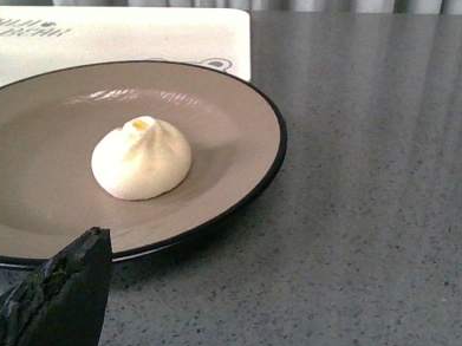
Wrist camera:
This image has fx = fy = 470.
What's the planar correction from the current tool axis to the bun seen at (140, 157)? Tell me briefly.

It's 7.3 centimetres to the left and 7.2 centimetres down.

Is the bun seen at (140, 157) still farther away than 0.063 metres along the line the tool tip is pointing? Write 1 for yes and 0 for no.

1

